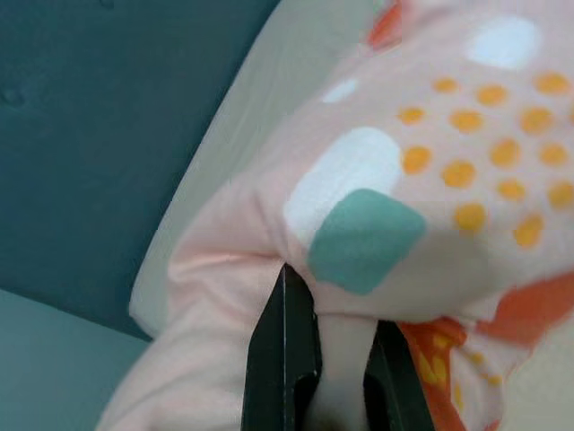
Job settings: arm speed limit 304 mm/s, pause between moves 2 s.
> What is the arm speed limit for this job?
The arm speed limit is 304 mm/s.
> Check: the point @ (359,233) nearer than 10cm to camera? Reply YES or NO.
YES.
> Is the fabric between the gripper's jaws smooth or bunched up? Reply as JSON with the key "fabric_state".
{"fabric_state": "bunched up"}
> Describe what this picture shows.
A dark gripper is holding a pale pink patterned cloth item over a light surface, with teal areas to the left.
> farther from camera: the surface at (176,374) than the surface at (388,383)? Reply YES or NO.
YES.
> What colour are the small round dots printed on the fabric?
The small dots are yellow-orange.
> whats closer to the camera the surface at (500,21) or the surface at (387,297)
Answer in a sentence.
Measured from the camera, the closer of the surface at (500,21) and the surface at (387,297) is the surface at (387,297).
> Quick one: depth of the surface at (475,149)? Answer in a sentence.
From the lens, the surface at (475,149) is about 7.2cm away.
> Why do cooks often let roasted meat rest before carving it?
Resting helps the meat keep more of its juices when it is cut.
